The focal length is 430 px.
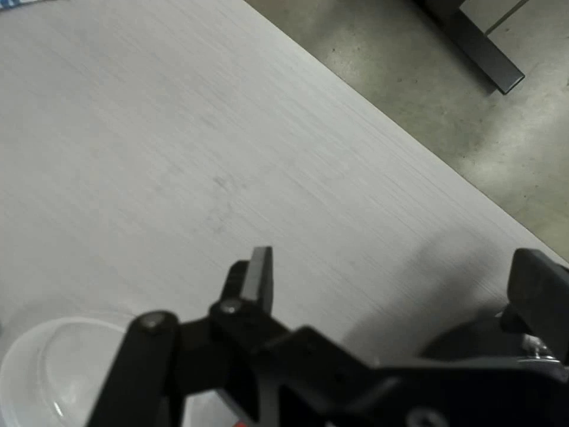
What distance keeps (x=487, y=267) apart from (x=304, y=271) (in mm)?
218

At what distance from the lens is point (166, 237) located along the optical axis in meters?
0.56

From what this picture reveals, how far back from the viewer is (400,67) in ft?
4.57

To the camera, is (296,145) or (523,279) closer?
(523,279)

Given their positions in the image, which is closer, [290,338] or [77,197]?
[290,338]

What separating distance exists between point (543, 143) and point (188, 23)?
4.146ft

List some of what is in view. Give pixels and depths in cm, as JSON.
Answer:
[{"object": "pot", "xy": [473, 338], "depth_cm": 47.8}]

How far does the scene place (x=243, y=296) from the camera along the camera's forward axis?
12.5 centimetres

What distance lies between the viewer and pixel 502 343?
0.45m

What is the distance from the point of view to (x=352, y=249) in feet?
1.71

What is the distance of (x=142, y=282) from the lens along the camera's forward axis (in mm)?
584

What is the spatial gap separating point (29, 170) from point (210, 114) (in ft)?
0.82

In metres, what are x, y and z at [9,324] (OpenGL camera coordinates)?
(-0.383, -0.156, -0.632)

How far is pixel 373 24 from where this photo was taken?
1.38 metres

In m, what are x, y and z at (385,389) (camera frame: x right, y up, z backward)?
(0.019, -0.033, -0.080)

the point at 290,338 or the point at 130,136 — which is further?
the point at 130,136

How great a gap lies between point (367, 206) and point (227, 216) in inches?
6.78

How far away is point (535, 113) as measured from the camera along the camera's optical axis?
133.8cm
